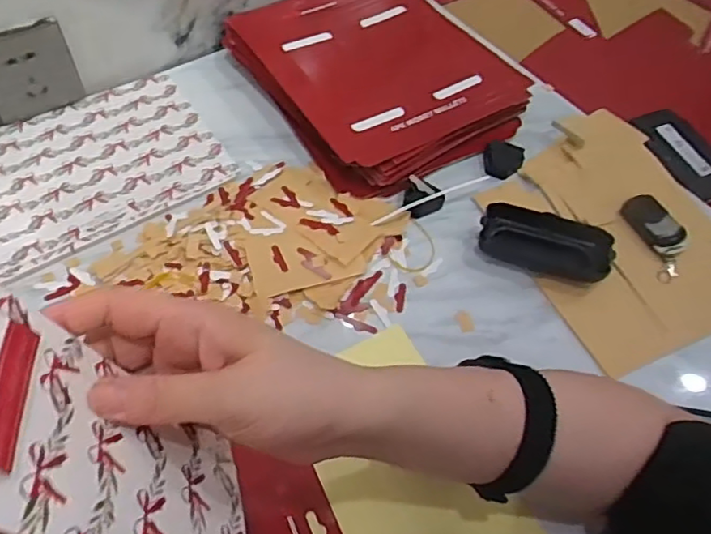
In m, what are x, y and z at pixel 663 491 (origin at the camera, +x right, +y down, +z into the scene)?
(0.184, 0.134, 0.382)

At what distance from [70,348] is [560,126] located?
0.532 metres

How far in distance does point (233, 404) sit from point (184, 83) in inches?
19.21

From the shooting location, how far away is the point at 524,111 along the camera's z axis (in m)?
0.657

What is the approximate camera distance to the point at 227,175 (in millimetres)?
588

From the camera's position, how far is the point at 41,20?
0.561 metres

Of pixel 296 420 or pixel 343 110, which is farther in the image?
pixel 343 110

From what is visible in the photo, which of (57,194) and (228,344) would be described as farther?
(57,194)

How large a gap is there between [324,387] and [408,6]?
1.769 feet

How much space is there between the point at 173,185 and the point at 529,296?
33.1 cm

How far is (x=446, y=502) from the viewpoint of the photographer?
0.440 meters

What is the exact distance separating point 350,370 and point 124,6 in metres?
0.490

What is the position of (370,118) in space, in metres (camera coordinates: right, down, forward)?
(0.014, -0.140, 0.587)

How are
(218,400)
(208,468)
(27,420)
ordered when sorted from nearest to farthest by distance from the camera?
(27,420) → (218,400) → (208,468)

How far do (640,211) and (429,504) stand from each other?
32.9cm

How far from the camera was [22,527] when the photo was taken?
21.3 cm

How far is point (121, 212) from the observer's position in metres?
0.553

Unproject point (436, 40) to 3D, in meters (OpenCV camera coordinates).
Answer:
(0.086, -0.241, 0.659)

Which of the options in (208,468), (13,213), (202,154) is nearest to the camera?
(208,468)

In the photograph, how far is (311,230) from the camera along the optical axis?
1.791 feet

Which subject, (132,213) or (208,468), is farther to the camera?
(132,213)

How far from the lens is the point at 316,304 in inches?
20.26

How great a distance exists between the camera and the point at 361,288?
52.8 cm
